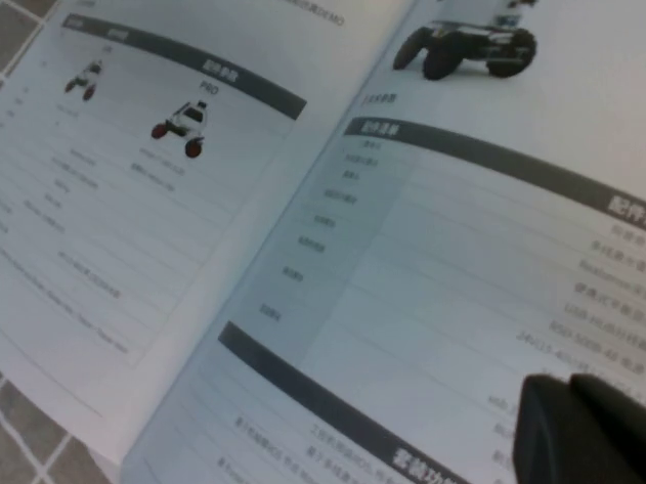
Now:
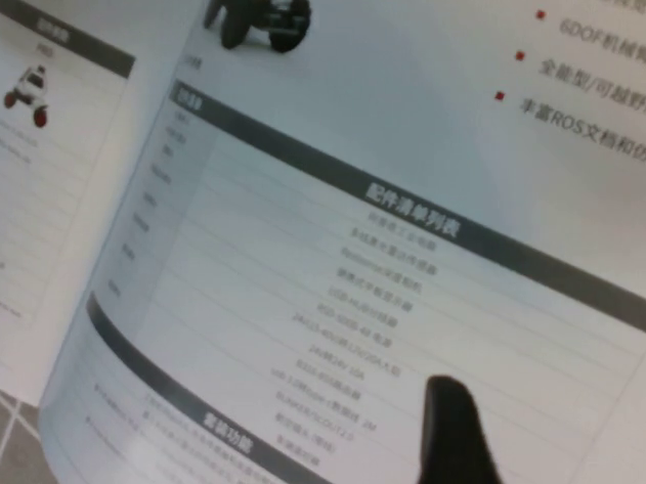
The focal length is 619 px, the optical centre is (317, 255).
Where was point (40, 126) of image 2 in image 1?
[191, 156]
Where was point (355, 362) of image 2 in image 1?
hidden
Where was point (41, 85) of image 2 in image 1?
[200, 119]
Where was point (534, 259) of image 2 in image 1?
out of view
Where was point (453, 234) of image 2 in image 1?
out of view
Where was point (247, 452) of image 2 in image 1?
out of view
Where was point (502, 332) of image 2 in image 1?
out of view
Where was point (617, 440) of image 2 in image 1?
out of view
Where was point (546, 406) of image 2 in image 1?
out of view
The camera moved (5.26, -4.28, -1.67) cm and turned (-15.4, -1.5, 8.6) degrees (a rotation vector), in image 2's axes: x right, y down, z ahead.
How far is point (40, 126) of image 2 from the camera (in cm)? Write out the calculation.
Match in image 1: (191, 156)
Lens distortion: small
Without the rotation = (191, 156) rotated by (15.4, 1.5, -8.6) degrees = (171, -4)
Disparity in x = 171 − 40 = 131 px
Pixels from centre = 171 − 317 = -146 px
Depth = (focal length × move right − pixels from centre × move ahead) ÷ disparity = (619 × 5.26 − (-146) × (-1.67)) ÷ 131 = (3255.94 − 243.82) ÷ 131 = 3012.12 ÷ 131 = 23.0 cm
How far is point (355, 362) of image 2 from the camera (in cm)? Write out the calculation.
Match in image 1: hidden, so can't triangulate
Estimated depth ≈ 16.8 cm
